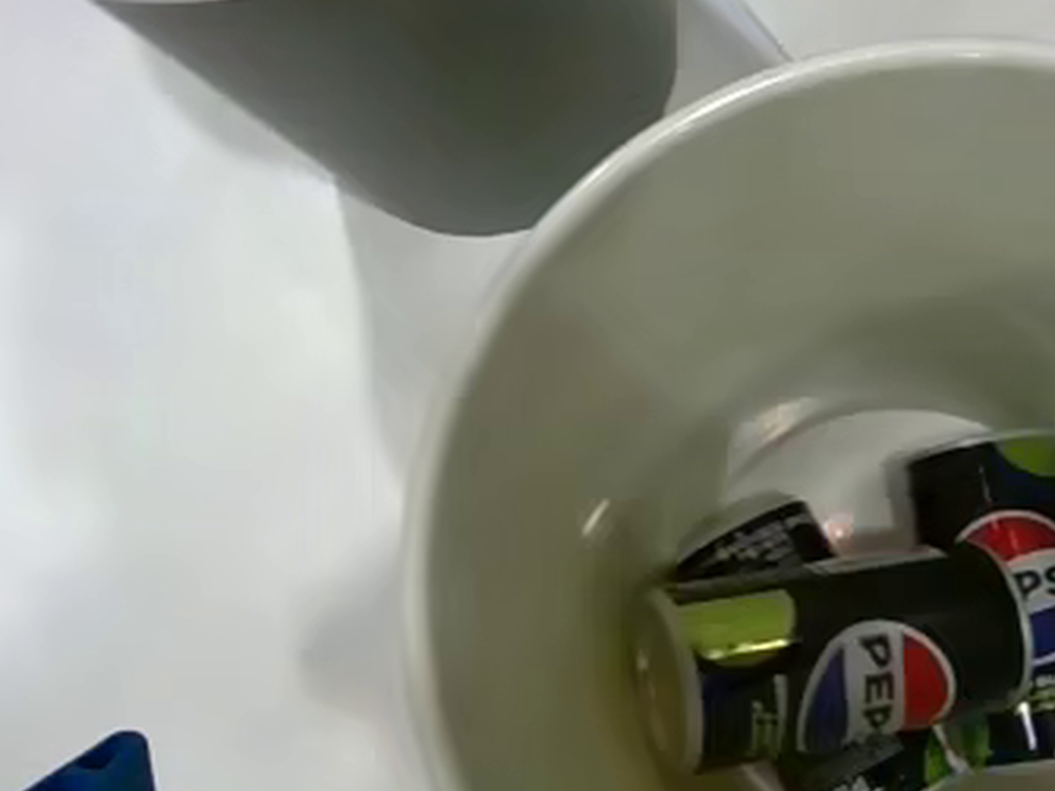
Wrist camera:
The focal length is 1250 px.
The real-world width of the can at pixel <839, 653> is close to 5.2 centimeters.
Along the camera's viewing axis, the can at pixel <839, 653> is 34.3 centimeters out.
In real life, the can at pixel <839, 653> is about 11.4 centimeters long.
